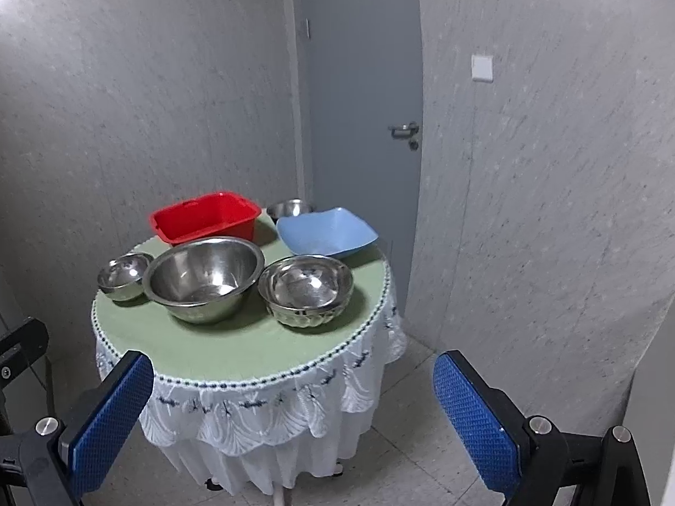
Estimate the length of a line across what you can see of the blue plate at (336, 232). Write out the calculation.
Actual span ≈ 17.8 cm
Edge pixels: (284, 242), (370, 226)
Span in the image = √((370 - 284)² + (242 - 226)²) = 87 px
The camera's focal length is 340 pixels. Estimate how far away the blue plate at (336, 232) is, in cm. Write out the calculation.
Depth = focal length · actual span / span in the image = 340 · 17.8 / 87 = 69.6 cm
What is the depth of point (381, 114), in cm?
149.6
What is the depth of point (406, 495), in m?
0.986
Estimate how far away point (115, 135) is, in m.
1.456
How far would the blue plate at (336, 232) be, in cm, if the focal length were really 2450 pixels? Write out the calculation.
Depth = focal length · actual span / span in the image = 2450 · 17.8 / 87 = 501.3 cm
